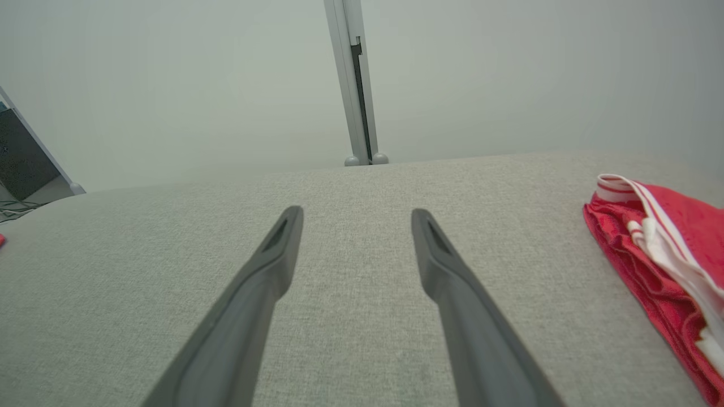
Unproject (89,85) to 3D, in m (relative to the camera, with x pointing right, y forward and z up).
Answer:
(-0.696, 0.680, 0.295)

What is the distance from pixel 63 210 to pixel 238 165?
1.199 feet

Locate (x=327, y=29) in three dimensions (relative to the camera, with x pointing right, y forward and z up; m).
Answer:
(-0.066, 0.545, 0.338)

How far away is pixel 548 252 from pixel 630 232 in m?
0.05

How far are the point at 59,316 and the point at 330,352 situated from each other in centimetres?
25.0

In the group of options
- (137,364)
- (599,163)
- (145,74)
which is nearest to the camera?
(137,364)

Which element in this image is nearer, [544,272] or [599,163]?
[544,272]

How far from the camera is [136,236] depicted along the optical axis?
319 mm

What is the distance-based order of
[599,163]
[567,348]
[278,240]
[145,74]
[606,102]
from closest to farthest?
[278,240] → [567,348] → [599,163] → [606,102] → [145,74]

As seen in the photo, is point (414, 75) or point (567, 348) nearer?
point (567, 348)

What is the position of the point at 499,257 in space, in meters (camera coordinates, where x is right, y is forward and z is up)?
(0.109, 0.215, -0.045)

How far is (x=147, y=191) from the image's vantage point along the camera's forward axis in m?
0.45

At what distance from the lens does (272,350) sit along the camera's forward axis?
17.8 cm

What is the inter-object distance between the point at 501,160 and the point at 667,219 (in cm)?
19.2

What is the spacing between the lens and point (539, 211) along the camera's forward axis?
0.837 ft

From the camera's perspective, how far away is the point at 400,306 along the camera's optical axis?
19.2cm

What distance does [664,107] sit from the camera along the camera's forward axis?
517 millimetres

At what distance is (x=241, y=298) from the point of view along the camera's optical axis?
0.222 ft

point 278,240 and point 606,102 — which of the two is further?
point 606,102

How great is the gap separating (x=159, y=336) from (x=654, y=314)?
332 mm

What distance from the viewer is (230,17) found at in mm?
551

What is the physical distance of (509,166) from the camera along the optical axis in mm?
338

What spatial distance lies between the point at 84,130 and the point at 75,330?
2.770ft
